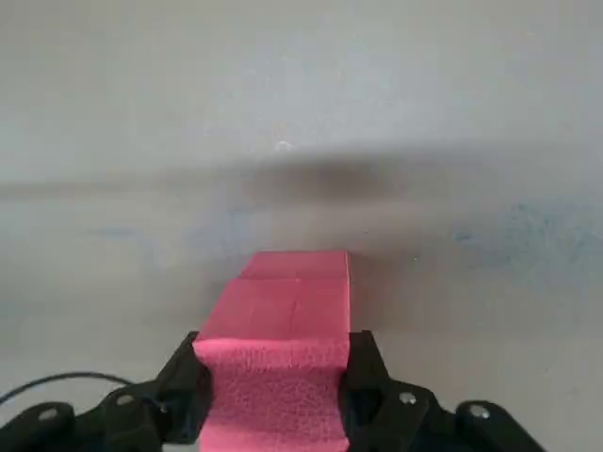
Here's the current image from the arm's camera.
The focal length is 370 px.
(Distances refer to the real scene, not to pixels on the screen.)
The vector from the point at (346, 127) to the point at (415, 152) has a length of 4.6 centimetres.
The estimated distance from the point at (83, 23) to the point at (376, 71) is 18.6 centimetres.
The point at (460, 391) is at a depth of 26.1 centimetres.
The camera sees the point at (346, 127) at a depth of 22.8 centimetres.
From the look of it, the point at (570, 244) is 23.3 centimetres from the camera.
From the viewpoint of this photo, the point at (415, 152) is 22.8 centimetres away.
The depth of the point at (376, 71) is 22.0 centimetres.
